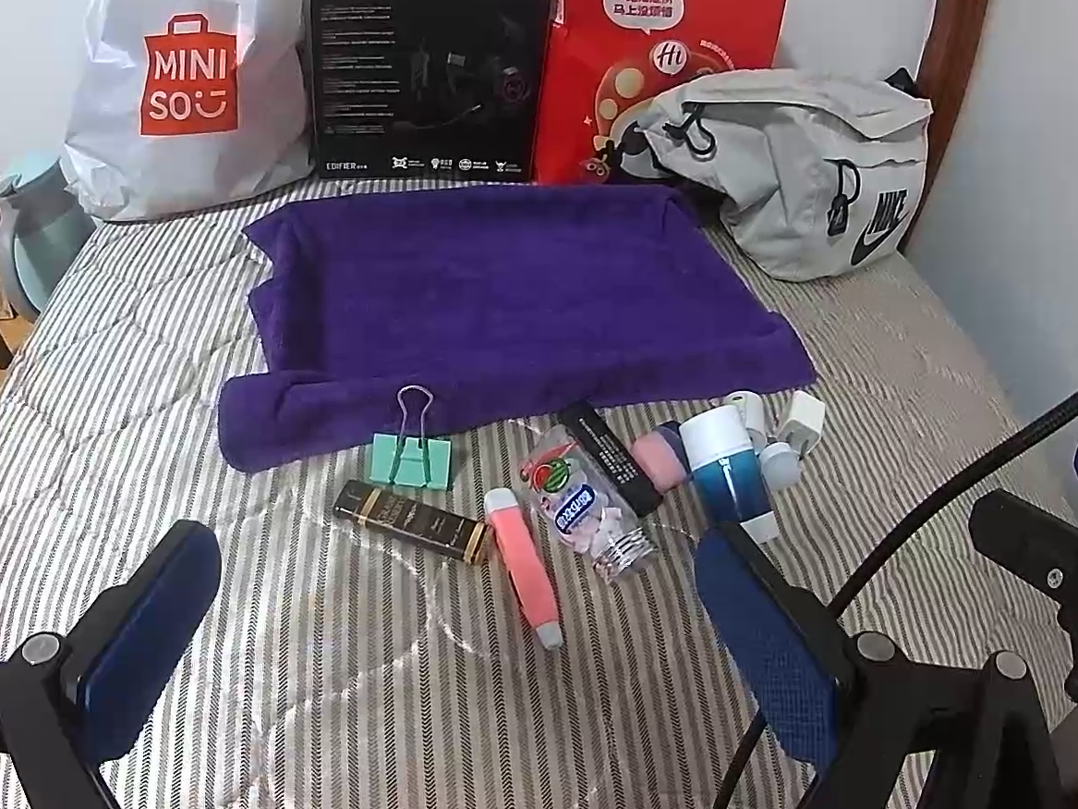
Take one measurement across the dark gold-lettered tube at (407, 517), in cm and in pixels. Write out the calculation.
Actual span ≈ 7.8 cm
Edge pixels: (339, 491), (482, 546)
Apparent span = √((482 - 339)² + (546 - 491)²) = 153 px
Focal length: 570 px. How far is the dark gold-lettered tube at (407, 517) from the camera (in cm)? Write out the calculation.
Distance from the camera = focal length · actual span / apparent span = 570 · 7.8 / 153 = 29.1 cm
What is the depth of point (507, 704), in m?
0.216
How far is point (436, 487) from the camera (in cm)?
29.5
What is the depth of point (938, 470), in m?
0.309
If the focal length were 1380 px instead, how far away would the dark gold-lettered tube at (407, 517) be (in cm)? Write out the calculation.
Distance from the camera = focal length · actual span / apparent span = 1380 · 7.8 / 153 = 70.4 cm
